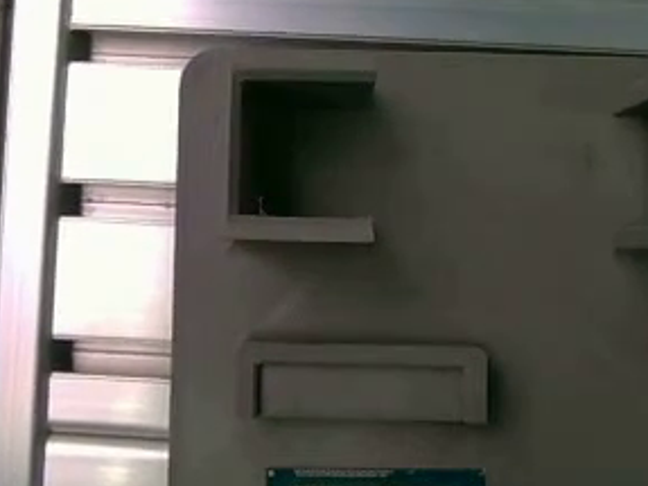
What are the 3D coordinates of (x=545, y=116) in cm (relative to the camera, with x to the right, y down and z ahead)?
(5.5, -3.1, 22.0)

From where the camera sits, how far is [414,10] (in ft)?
0.745

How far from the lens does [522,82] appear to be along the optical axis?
0.723 feet

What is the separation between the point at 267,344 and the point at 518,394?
6.3 cm

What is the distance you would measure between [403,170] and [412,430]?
6.3 centimetres

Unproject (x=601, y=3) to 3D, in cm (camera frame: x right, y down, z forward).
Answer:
(7.2, -6.2, 22.7)

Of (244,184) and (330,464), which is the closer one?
(244,184)

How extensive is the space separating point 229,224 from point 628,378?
0.107m

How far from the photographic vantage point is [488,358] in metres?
0.220

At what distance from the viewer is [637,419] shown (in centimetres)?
22.0

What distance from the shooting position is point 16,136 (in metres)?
0.228

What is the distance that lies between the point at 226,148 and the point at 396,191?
5.3cm

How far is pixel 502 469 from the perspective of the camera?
220mm

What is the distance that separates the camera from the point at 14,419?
229mm

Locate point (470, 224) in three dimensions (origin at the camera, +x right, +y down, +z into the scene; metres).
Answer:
(0.036, -0.005, 0.220)

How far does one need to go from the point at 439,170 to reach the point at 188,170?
0.062 meters

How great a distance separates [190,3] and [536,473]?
0.479 ft

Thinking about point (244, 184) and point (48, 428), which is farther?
point (48, 428)

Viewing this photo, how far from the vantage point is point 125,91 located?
22.8cm

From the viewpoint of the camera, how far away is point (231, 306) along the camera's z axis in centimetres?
22.1

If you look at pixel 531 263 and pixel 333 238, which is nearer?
pixel 333 238
